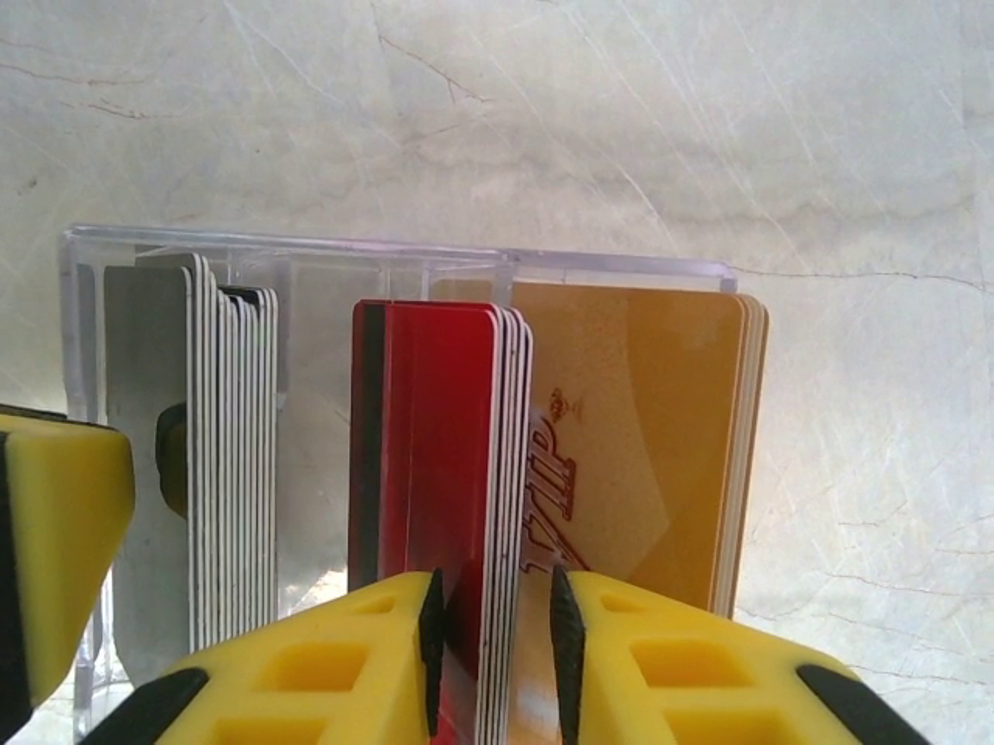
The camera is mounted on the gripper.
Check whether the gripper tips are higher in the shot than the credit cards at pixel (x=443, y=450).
No.
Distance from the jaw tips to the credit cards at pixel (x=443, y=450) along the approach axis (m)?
0.007 m forward.
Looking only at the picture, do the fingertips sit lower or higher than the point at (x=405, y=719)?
Higher.
